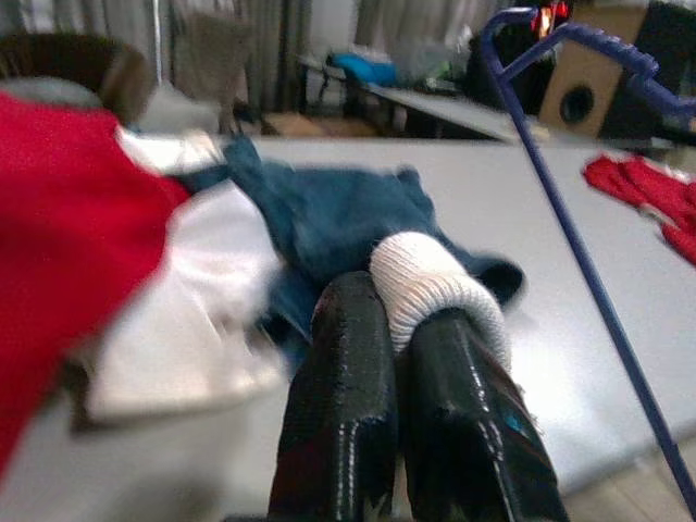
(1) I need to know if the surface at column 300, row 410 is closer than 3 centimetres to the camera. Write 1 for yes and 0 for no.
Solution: 0
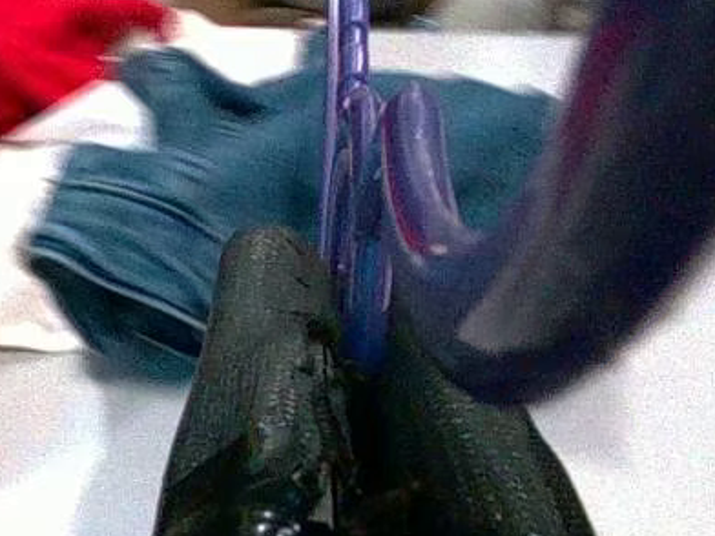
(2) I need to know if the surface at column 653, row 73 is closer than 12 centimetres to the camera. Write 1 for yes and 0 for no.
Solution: 1
